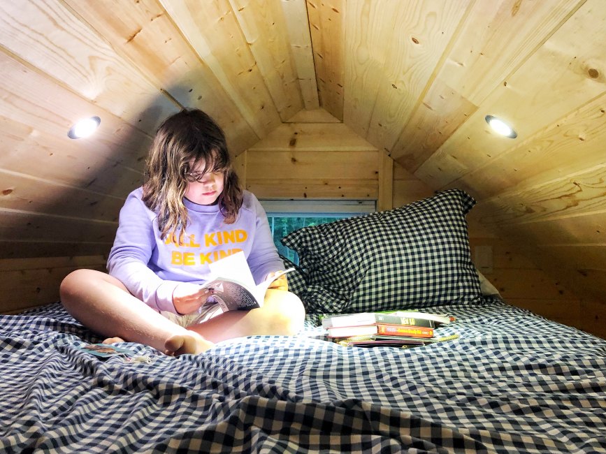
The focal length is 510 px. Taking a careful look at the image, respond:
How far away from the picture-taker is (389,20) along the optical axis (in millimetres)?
1219

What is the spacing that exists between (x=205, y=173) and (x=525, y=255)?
167 cm

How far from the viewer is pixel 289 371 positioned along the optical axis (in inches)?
38.0

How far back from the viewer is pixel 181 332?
118 cm

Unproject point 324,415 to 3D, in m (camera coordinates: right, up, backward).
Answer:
(0.03, -0.24, -0.65)

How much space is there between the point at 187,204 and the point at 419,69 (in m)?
0.82

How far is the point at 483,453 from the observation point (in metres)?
0.59

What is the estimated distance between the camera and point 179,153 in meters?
1.51

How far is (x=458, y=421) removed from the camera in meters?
0.71

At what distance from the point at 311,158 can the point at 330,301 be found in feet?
3.06

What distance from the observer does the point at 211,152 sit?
156 cm

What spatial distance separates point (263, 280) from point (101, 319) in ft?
1.81

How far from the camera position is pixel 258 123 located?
2.31 metres

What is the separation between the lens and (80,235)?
6.65ft

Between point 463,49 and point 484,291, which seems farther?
point 484,291

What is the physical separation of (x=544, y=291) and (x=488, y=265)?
0.29 meters

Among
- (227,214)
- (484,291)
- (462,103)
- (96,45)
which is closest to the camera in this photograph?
(96,45)

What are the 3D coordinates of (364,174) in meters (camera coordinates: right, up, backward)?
(0.31, 0.26, -2.52)

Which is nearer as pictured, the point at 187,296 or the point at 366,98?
the point at 187,296

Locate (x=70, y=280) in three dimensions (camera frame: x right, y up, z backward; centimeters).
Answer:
(-61, -14, -135)

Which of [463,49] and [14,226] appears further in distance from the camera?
[14,226]

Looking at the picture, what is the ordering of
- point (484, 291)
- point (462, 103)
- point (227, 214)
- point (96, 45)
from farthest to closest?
1. point (484, 291)
2. point (227, 214)
3. point (462, 103)
4. point (96, 45)

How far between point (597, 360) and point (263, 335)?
768mm
